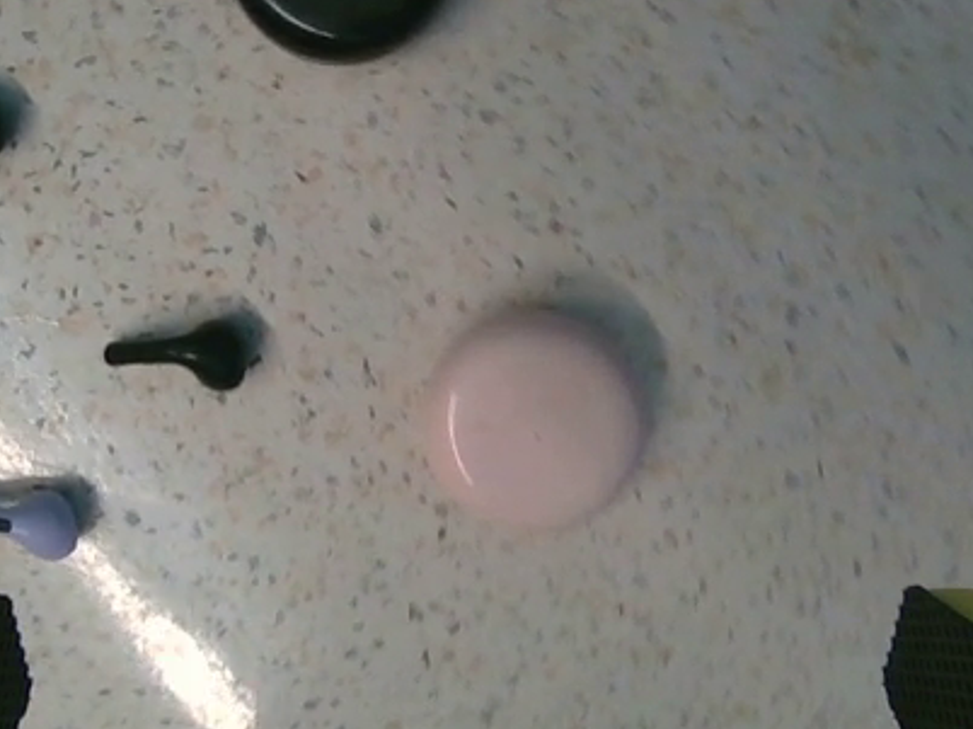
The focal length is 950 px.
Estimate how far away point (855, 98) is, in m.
0.21
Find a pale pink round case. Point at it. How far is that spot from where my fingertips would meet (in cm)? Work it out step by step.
Where the fingertips would meet: pixel (453, 635), depth ~ 9.3 cm
Pale pink round case: pixel (533, 417), depth ~ 20.2 cm
Forward = object depth - fingertip depth = 20.2 - 9.3 = 10.9 cm
Right of the fingertips ~ 1.9 cm
Down from the fingertips ~ -0.6 cm
Straight-line distance = sqrt(forward**2 + right**2 + down**2) = sqrt(10.9**2 + 1.9**2 + (-0.6)**2) = 11.1 cm
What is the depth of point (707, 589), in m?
0.23
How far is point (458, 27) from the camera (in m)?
0.21
